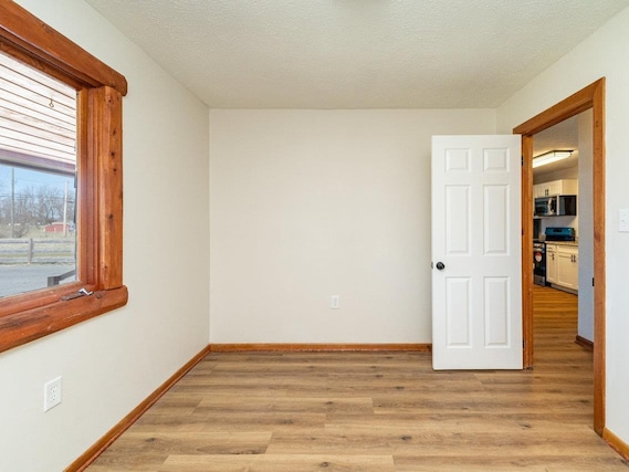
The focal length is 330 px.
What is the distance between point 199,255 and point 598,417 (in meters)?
3.13

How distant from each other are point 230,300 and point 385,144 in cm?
220

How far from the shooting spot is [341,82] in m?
2.62

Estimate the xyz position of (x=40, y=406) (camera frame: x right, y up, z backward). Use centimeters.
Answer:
(-124, -77, -149)

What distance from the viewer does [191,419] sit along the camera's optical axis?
83.0 inches

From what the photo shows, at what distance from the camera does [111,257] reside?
1876 millimetres

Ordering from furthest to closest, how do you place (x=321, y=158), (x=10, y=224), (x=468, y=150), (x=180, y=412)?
(x=321, y=158) → (x=468, y=150) → (x=180, y=412) → (x=10, y=224)

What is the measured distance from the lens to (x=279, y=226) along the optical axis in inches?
129

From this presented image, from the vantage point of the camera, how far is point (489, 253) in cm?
277

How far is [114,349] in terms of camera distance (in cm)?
196

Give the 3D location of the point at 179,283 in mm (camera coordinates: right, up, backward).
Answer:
(-1113, -392, -2713)

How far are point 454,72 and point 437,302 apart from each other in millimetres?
1844

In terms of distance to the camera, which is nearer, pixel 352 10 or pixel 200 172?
pixel 352 10

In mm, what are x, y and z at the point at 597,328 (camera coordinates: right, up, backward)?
(1701, -558, -1934)

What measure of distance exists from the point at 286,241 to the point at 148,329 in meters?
1.45

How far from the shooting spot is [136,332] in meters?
2.16

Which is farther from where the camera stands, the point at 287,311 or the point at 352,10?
the point at 287,311

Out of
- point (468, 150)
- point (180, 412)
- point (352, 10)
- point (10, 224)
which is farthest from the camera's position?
point (468, 150)

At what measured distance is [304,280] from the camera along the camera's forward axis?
328cm

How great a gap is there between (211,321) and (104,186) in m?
1.87

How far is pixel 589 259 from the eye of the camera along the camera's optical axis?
11.2 ft

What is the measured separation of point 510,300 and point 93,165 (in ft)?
10.5

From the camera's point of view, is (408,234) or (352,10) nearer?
(352,10)
